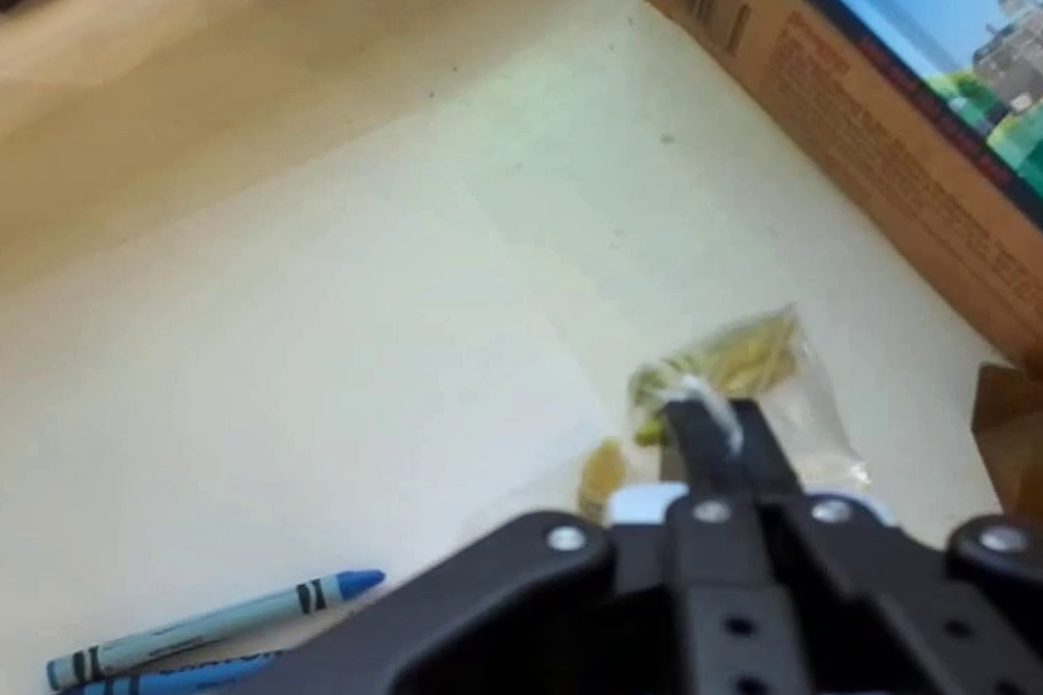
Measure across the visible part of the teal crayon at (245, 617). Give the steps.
Actual span ≈ 9.1 cm
Opposite edges: (46, 677), (384, 576)
Apparent span = √((384 − 46)² + (677 − 576)²) = 353 px
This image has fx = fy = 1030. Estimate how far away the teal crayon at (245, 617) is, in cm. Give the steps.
Depth = focal length × actual span ÷ apparent span = 1030 × 9.1 ÷ 353 = 26.6 cm
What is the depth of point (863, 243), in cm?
33.6
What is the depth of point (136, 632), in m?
0.284
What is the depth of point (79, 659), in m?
0.273
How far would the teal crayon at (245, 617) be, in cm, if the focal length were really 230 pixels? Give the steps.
Depth = focal length × actual span ÷ apparent span = 230 × 9.1 ÷ 353 = 5.9 cm
